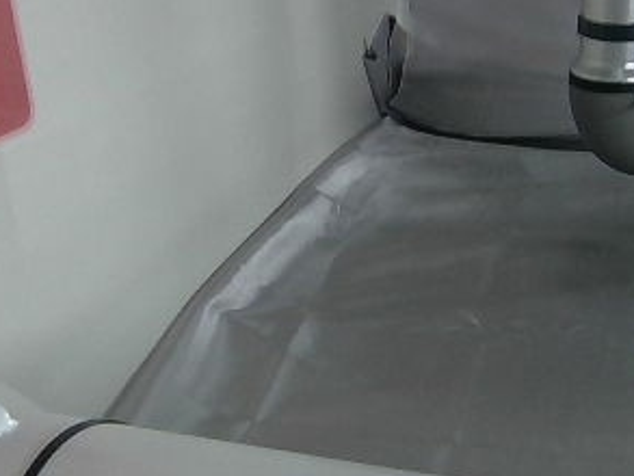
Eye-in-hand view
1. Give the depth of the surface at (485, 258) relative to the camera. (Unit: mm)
1214 mm
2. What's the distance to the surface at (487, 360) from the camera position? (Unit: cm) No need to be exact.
103 cm
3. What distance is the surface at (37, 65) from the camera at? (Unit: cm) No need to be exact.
79 cm
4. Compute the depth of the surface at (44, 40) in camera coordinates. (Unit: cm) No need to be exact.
80 cm
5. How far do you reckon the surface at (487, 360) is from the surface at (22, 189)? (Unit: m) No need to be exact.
0.50 m
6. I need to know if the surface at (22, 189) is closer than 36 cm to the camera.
no
